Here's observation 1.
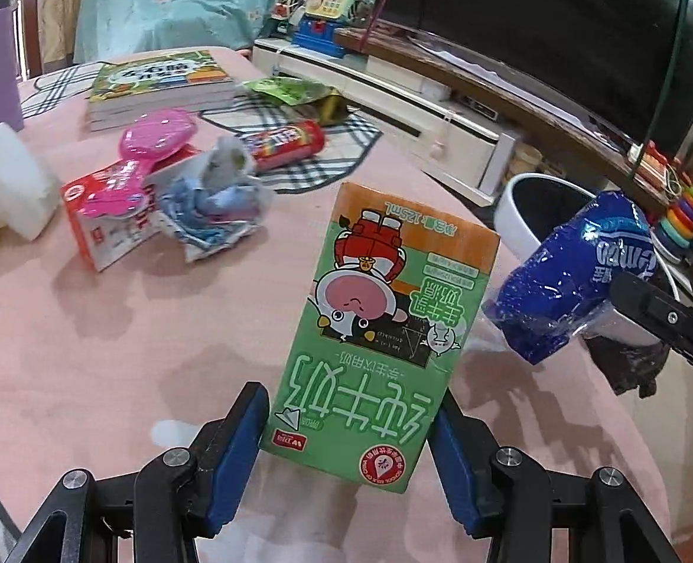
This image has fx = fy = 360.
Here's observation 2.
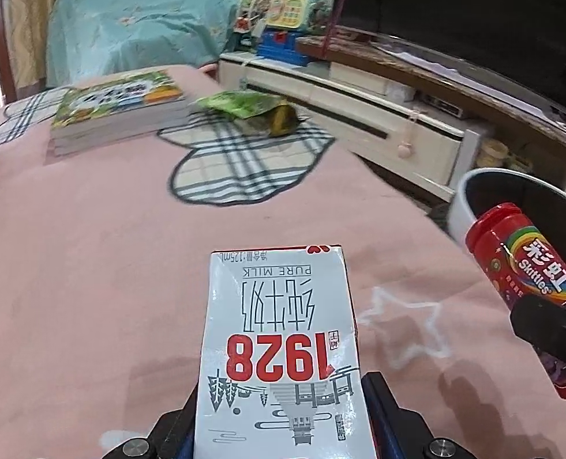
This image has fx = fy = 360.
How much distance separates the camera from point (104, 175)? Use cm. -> 29.4 centimetres
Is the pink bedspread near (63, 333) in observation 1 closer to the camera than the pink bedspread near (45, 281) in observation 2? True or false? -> true
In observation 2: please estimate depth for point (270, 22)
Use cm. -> 140.6 centimetres
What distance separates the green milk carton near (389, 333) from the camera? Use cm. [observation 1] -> 9.5 centimetres
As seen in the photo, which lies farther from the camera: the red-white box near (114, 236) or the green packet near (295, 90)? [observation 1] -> the green packet
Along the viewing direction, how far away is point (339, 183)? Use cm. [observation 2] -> 29.1 centimetres
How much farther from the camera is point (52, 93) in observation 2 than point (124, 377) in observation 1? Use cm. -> 36.1 centimetres
